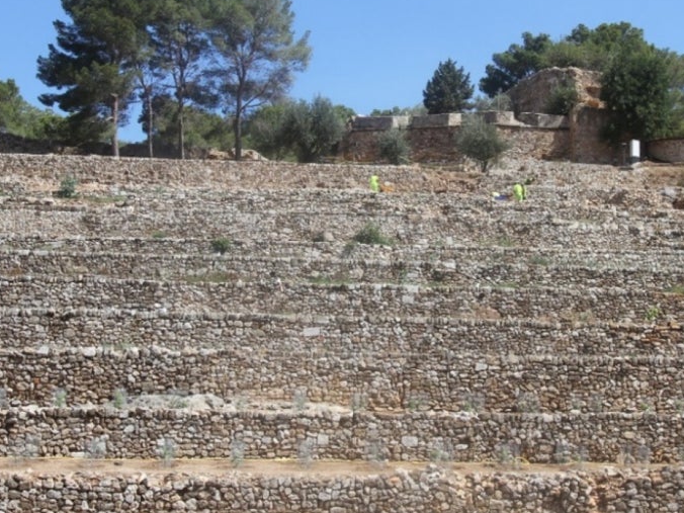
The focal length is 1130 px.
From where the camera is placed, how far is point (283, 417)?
51.2ft

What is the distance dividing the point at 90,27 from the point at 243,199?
13377mm

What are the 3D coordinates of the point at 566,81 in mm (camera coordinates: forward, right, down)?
(42551, 8560, -6684)

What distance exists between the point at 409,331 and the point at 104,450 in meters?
6.08

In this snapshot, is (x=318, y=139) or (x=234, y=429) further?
(x=318, y=139)

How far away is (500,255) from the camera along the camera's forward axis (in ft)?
79.9

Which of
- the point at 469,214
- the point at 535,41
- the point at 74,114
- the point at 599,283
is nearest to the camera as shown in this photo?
the point at 599,283

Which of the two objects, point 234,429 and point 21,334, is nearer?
point 234,429

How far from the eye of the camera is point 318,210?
27368 millimetres

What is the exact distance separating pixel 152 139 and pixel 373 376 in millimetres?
25231

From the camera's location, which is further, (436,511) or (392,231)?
(392,231)

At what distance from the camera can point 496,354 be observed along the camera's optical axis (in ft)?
62.7

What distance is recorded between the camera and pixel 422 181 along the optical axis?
32851 millimetres

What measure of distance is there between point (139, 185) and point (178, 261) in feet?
28.7

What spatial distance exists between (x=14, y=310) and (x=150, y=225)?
7.20m

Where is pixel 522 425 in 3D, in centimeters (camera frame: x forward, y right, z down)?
(1579, 252, 235)

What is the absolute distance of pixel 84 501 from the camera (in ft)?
46.1

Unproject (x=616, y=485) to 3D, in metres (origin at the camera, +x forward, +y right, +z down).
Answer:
(14.66, 3.57, 2.97)

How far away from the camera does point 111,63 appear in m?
38.9

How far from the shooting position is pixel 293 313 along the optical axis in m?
20.7

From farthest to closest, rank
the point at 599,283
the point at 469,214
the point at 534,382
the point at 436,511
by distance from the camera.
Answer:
the point at 469,214 → the point at 599,283 → the point at 534,382 → the point at 436,511

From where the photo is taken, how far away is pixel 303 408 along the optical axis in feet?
54.6

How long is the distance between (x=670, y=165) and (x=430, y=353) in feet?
71.2
